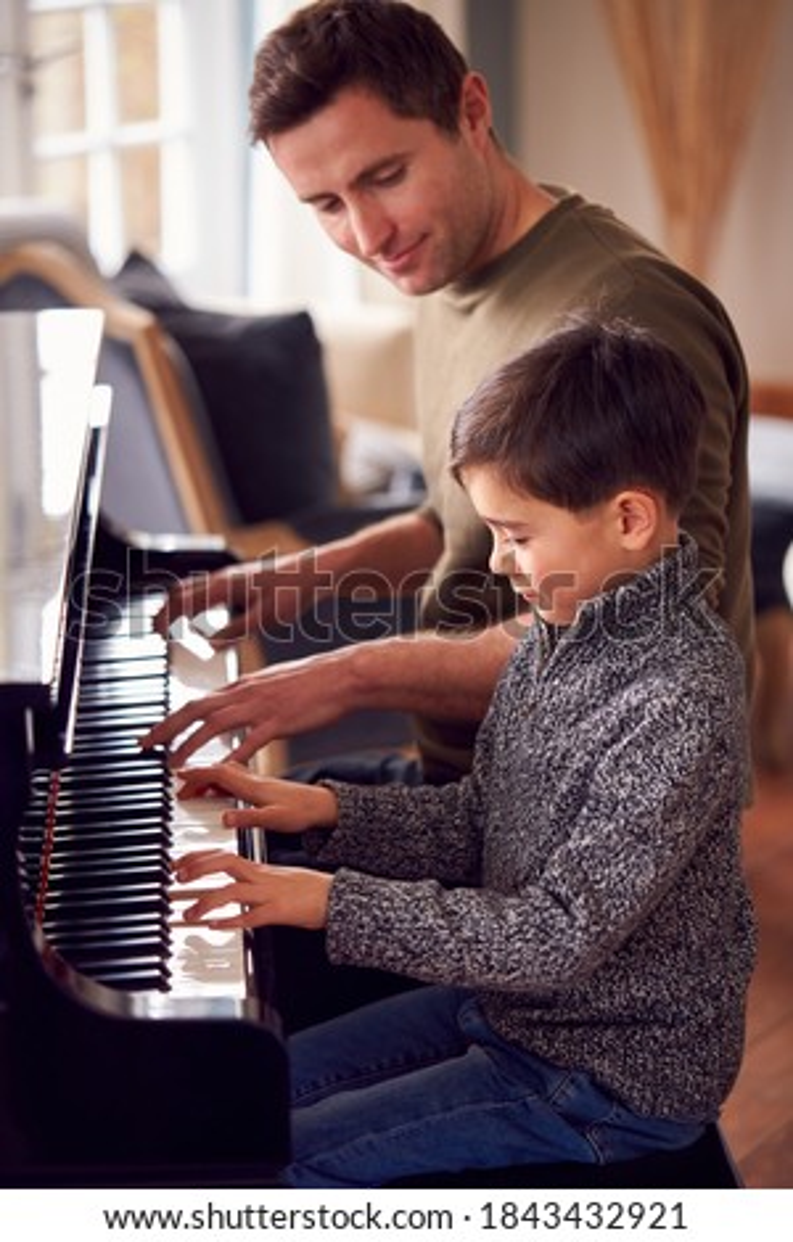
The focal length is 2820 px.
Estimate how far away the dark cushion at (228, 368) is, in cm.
355.1
